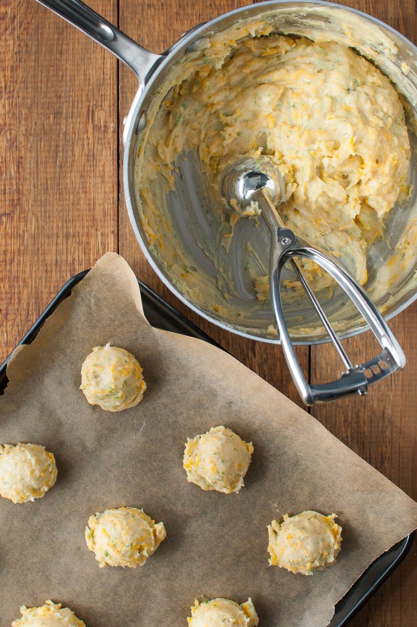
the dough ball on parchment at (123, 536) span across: 2.2 inches
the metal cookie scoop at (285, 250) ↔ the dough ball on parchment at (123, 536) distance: 8.8 inches
